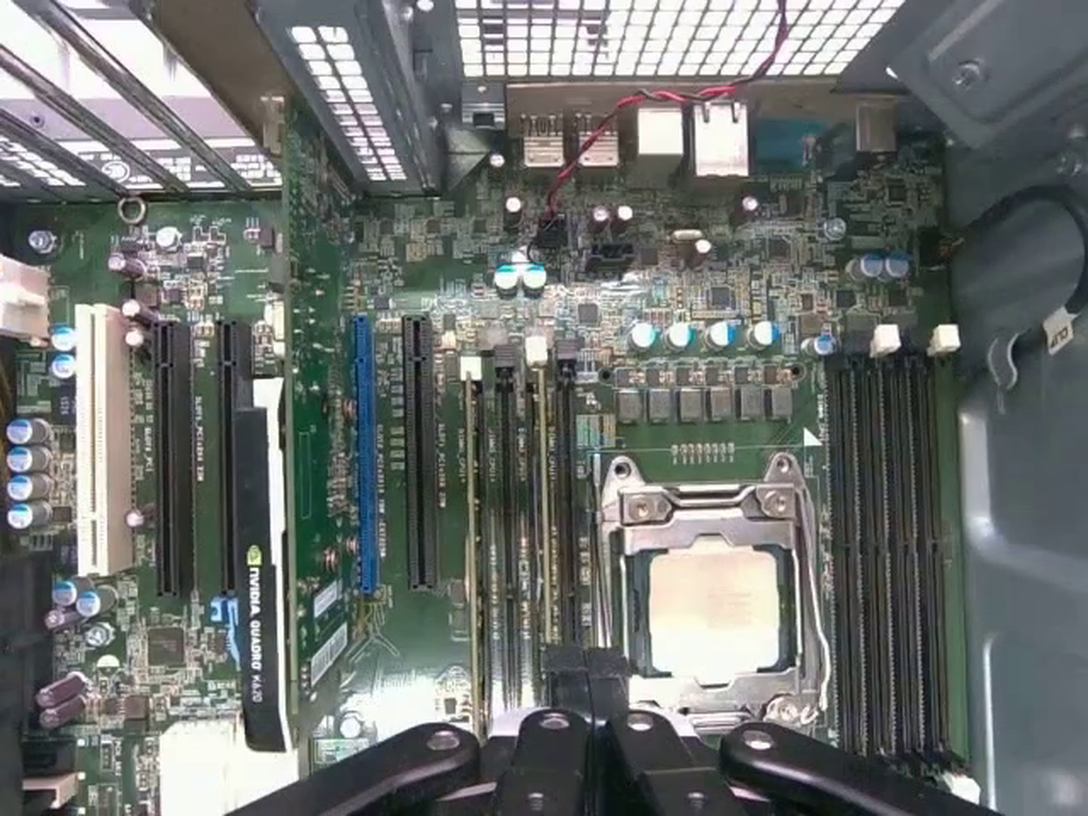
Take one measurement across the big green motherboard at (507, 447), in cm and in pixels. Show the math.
Real size ≈ 30.7 cm
Edges: (49, 477), (950, 419)
Size in the image = √((950 − 49)² + (477 − 419)²) = 903 px
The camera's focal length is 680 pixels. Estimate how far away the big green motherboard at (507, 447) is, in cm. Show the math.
Distance from the camera = focal length × real size ÷ size in the image = 680 × 30.7 ÷ 903 = 23.1 cm
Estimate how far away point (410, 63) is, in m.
0.17
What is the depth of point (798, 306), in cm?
23.4
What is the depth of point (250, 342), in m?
0.23
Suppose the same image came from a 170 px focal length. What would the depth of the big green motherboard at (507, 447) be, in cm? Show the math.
Distance from the camera = focal length × real size ÷ size in the image = 170 × 30.7 ÷ 903 = 5.8 cm
